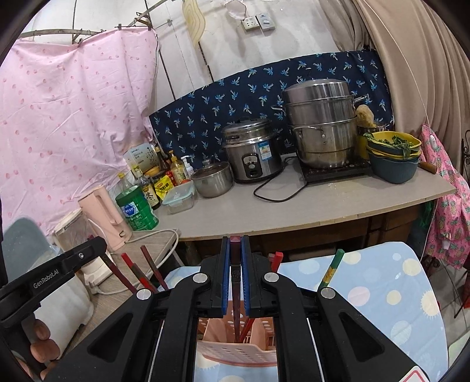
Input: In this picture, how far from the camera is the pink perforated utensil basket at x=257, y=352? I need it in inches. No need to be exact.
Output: I'd estimate 6 inches.
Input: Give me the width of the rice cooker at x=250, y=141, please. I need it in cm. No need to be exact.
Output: Looks like 22 centimetres.
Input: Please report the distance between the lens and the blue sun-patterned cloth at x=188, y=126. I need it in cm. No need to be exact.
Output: Approximately 102 centimetres.
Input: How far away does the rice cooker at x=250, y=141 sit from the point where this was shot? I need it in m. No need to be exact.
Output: Looks like 0.71 metres.
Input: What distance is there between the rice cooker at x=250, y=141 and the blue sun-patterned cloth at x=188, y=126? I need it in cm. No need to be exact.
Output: Somewhere around 50 centimetres.
